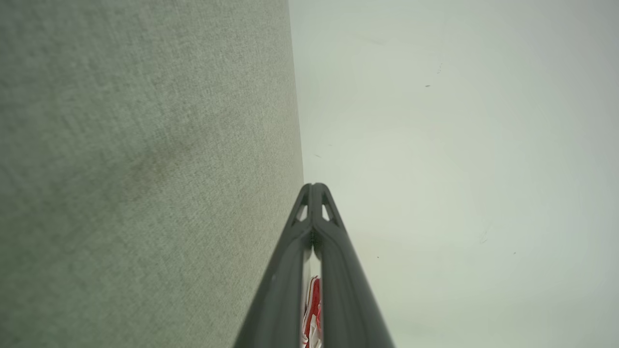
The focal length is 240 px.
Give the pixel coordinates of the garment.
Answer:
[314,309]

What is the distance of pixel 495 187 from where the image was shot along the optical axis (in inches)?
16.99

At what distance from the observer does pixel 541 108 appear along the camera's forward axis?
387 millimetres

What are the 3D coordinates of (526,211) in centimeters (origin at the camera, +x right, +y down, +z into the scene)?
(42.6, 8.5, 44.0)

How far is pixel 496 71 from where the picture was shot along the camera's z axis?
387 millimetres

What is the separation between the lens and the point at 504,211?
44.4 centimetres

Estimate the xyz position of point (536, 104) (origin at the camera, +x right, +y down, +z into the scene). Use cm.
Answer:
(39.5, -11.0, 38.7)

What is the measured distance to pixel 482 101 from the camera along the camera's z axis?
398 mm

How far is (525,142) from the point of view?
40.4cm

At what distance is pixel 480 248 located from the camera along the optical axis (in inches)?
18.40

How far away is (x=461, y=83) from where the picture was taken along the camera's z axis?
39.7cm
